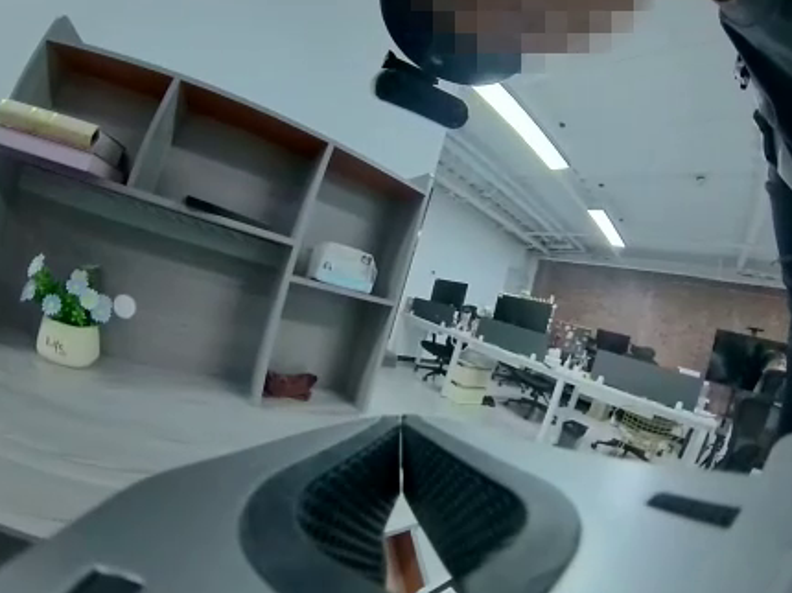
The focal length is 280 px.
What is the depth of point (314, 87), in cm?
54.5
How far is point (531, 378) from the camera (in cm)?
301.0
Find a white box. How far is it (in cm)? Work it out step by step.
Location: (343, 266)
Endpoints: (310, 257), (375, 275)
Apparent size = √((375 − 310)² + (275 − 257)²) = 67 px
True size ≈ 14.6 cm
Distance = focal length × true size ÷ apparent size = 280 × 14.6 ÷ 67 = 61.0 cm
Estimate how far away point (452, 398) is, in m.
2.80
